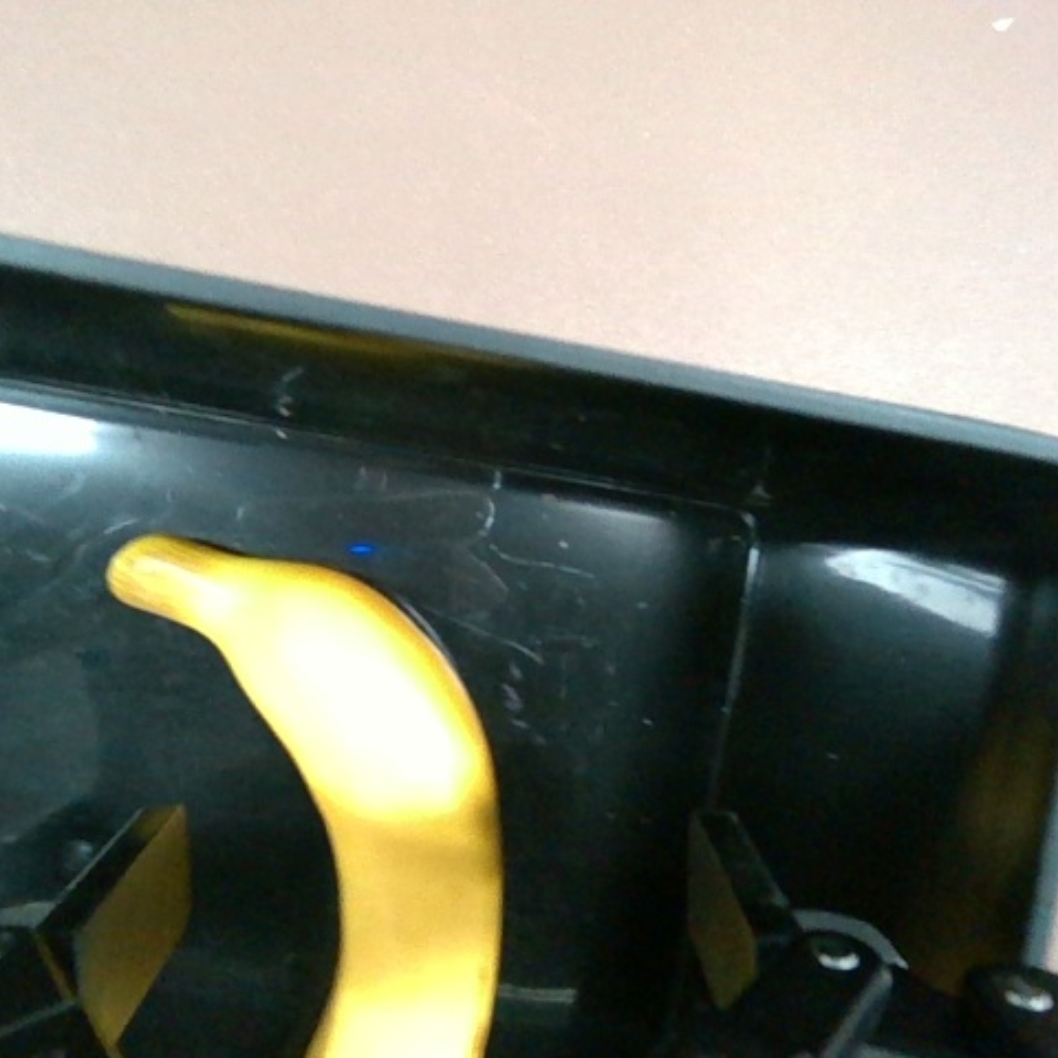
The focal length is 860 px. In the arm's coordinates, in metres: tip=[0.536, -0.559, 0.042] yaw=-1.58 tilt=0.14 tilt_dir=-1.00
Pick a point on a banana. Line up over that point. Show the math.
Banana: at (389, 772)
Where the gripper would land: (438, 861)
Gap right in the image: about -0.009 m
Gap up in the image: about 0.020 m
Image right, in the arm's axes = (cos(yaw), sin(yaw)) = (cos(-1.58), sin(-1.58)) = (-0.009, -1.000)
Image up, in the arm's axes = (-sin(yaw), cos(yaw)) = (1.000, -0.009)
Move = gap right * image right + gap up * image up = -0.009 * (-0.009, -1.000) + 0.020 * (1.000, -0.009) = (0.020, 0.009) m
Target = tip + move = (0.536, -0.559) + (0.020, 0.009) = (0.556, -0.550) m
Length of the move = sqrt(0.020^2 + 0.009^2) = 0.022 m
Lined up to begin with (within 0.02 m)? 0.022 >= 0.02, so no
